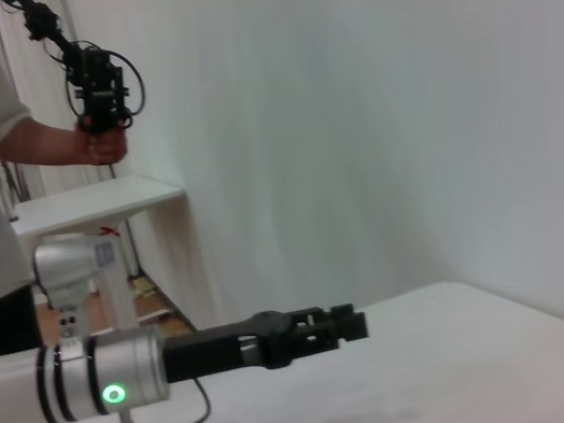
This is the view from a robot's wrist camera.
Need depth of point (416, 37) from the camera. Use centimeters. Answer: 81.2 centimeters.
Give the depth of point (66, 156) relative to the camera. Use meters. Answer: 1.058 meters.
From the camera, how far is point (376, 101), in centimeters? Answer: 92.9 centimeters.
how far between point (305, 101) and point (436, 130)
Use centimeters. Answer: 35.1 centimeters.
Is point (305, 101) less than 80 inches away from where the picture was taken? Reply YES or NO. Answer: YES.
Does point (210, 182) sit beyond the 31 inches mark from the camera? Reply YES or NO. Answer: YES.
